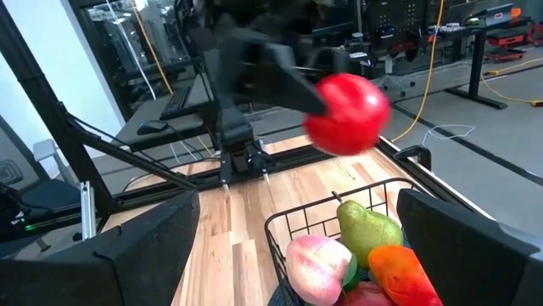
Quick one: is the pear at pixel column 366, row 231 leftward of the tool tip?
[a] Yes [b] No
b
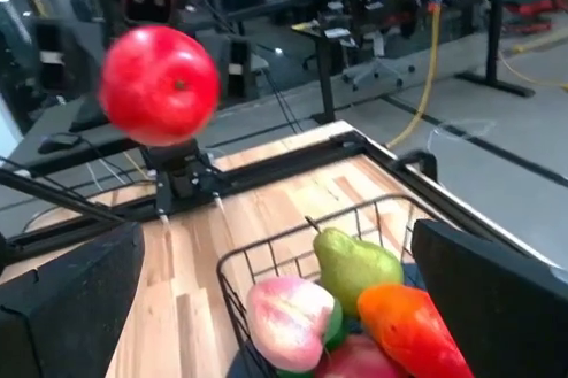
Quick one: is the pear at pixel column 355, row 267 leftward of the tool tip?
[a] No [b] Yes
a
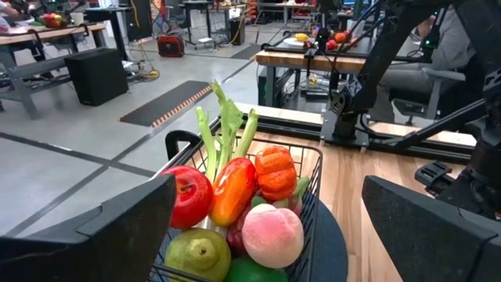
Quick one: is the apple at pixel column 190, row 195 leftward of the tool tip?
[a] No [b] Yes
b
